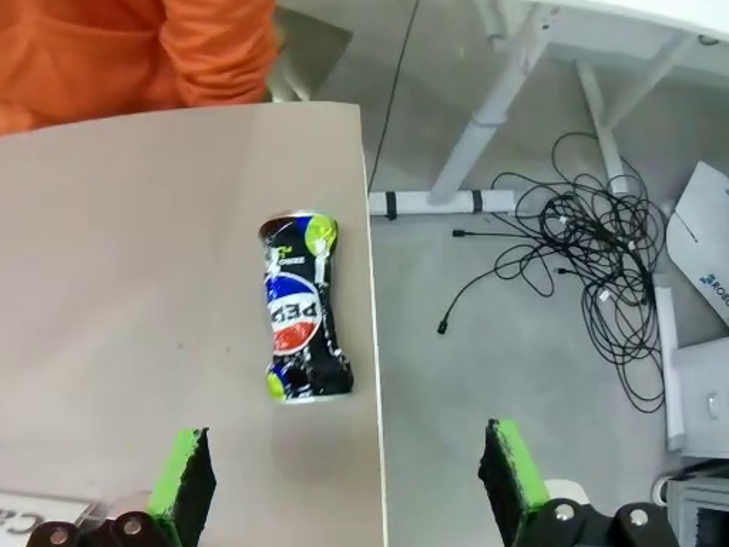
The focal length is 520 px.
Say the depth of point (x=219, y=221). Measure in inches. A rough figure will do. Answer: 13 inches
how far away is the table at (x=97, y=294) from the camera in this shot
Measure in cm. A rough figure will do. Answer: 32 centimetres
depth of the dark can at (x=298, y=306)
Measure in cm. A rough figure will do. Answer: 29 centimetres
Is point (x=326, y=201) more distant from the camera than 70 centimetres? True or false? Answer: False
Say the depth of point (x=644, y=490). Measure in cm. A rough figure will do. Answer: 115 centimetres
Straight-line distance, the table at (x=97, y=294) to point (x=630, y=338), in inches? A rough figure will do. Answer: 51 inches
